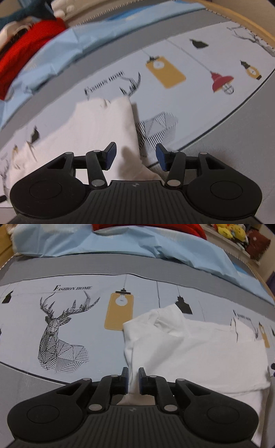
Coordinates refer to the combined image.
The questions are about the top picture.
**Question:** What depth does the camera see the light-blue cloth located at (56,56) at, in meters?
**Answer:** 0.440 m

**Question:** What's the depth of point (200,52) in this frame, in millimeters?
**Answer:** 311 mm

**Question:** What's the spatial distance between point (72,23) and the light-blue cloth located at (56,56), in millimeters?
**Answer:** 615 mm

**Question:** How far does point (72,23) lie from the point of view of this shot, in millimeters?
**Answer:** 759 mm

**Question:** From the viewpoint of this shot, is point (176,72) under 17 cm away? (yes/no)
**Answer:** no

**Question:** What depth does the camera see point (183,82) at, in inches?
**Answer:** 10.8 in

